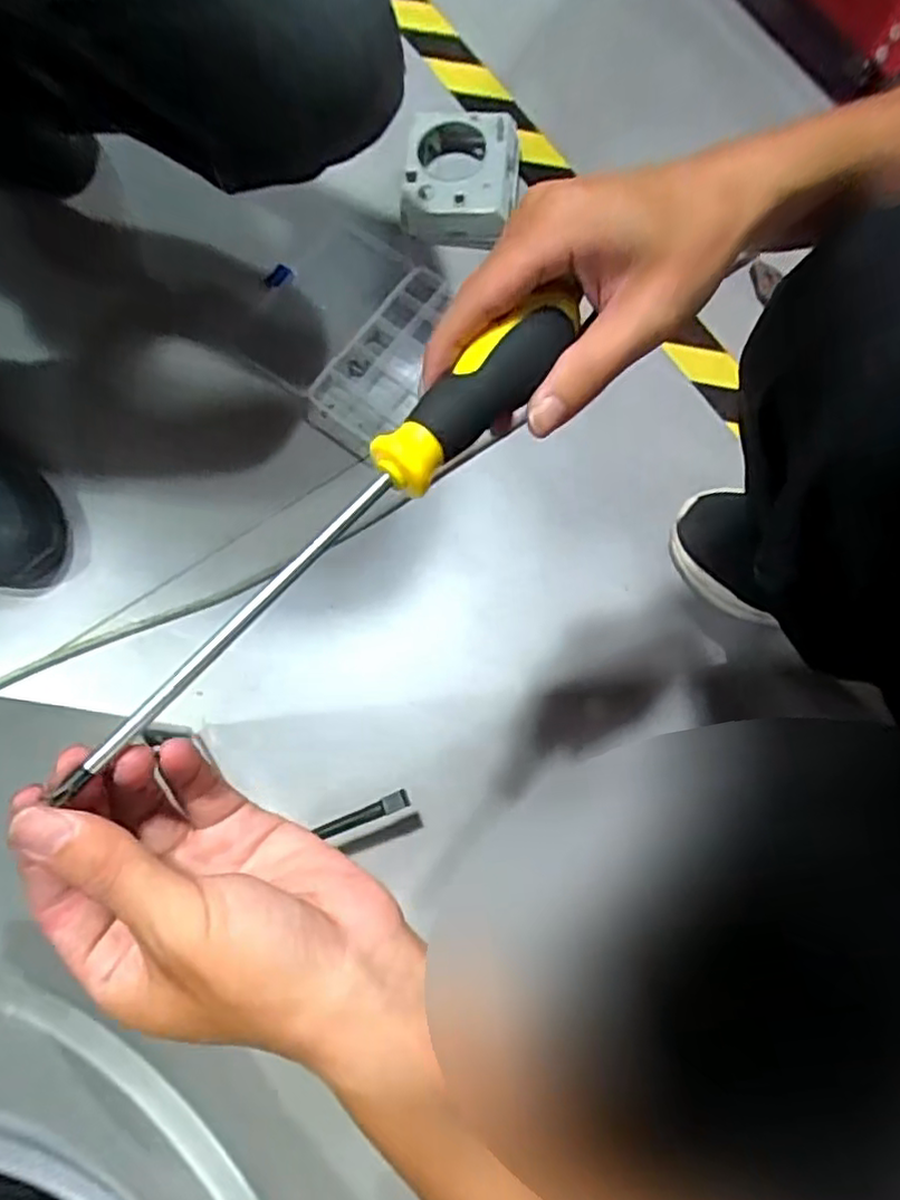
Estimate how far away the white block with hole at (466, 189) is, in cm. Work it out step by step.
Edge pixels: (464, 112), (464, 248)
Actual size ~ 13.3 cm
Size in the image = 248 - 112 = 136 px
Focal length ~ 710 px
Distance from the camera = focal length * actual size / size in the image = 710 * 13.3 / 136 = 69.4 cm
